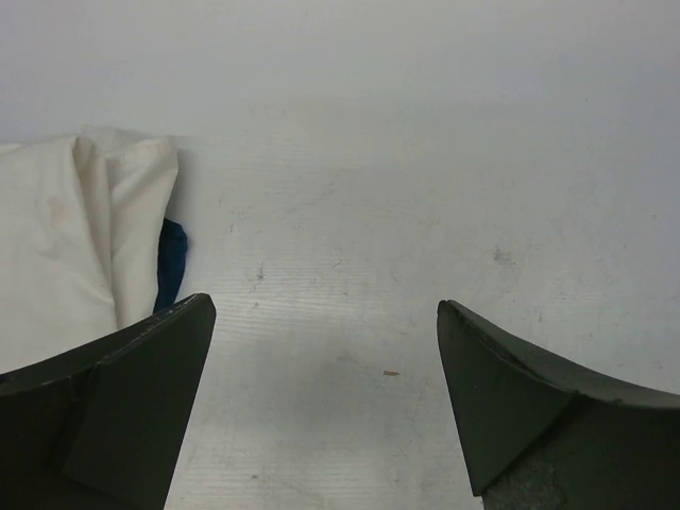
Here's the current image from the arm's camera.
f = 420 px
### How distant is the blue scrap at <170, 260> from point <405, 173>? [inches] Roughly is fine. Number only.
8

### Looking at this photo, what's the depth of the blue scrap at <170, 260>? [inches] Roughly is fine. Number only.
12

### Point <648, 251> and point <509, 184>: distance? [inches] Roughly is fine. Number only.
5

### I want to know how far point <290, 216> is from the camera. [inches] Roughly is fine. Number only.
13

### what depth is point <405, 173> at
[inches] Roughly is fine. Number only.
13

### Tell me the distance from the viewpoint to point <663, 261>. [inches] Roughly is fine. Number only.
14

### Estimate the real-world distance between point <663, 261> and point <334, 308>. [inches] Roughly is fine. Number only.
11

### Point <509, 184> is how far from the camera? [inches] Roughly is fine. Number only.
14

